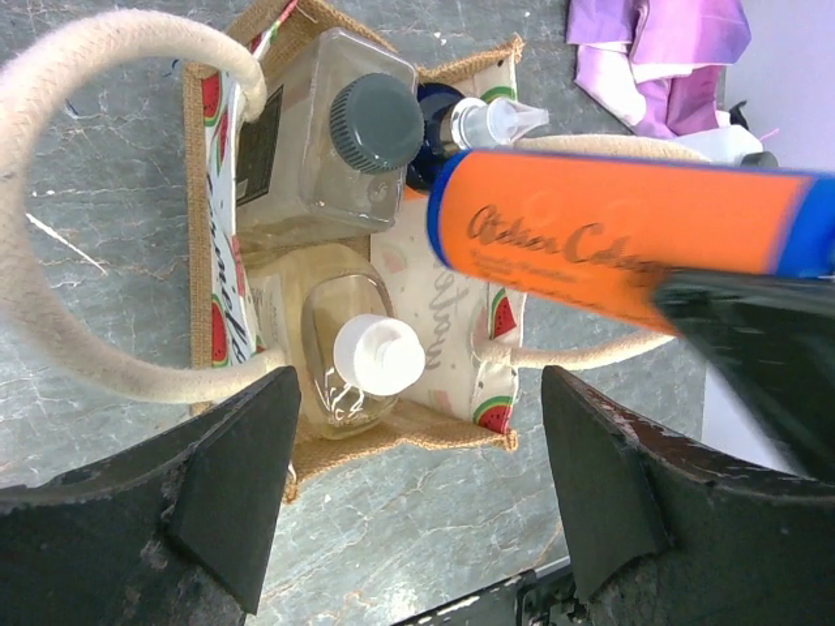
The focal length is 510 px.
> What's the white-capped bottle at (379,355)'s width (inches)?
around 1.9 inches
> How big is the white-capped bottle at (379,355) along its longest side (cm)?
around 8.5 centimeters
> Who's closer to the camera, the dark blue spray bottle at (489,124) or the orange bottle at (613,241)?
the orange bottle
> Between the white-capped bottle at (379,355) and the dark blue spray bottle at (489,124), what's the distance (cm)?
around 11.2 centimeters
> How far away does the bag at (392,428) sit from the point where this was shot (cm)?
around 24.8 centimeters
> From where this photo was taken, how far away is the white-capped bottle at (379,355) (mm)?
around 190 millimeters
